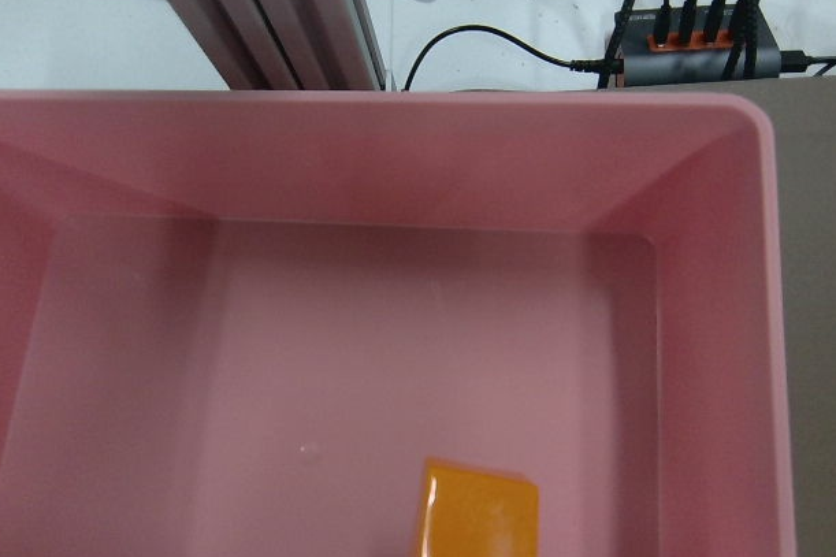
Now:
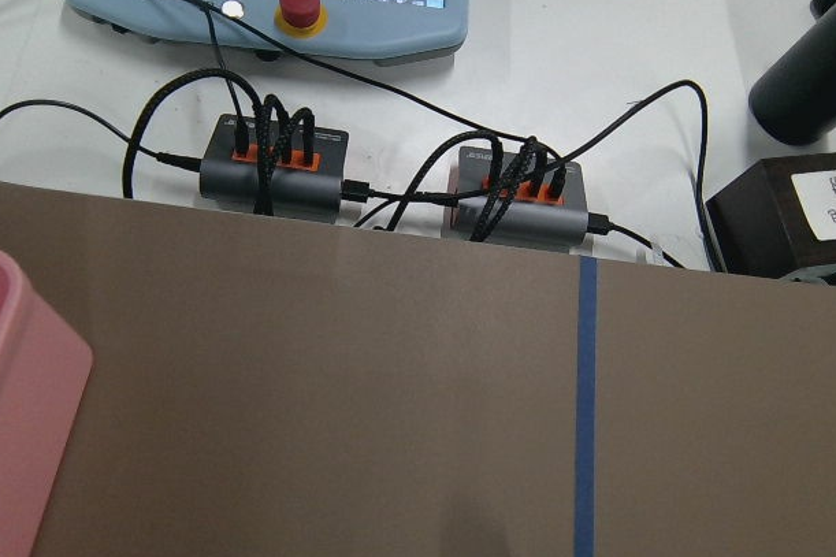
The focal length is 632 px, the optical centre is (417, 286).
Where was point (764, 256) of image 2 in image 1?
out of view
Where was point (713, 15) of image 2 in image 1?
out of view
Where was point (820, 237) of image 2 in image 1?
out of view
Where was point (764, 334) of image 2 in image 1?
out of view
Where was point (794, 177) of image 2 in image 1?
out of view
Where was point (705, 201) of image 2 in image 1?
out of view
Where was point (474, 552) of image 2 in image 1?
out of view
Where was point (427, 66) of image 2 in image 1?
out of view
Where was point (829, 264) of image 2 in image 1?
out of view
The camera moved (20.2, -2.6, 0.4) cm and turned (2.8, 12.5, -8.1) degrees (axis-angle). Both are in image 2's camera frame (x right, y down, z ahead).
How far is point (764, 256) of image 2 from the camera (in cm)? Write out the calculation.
In image 1: out of view, so can't triangulate
Estimated depth: about 44.3 cm
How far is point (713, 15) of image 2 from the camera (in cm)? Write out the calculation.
In image 1: out of view, so can't triangulate
Estimated depth: about 56.2 cm
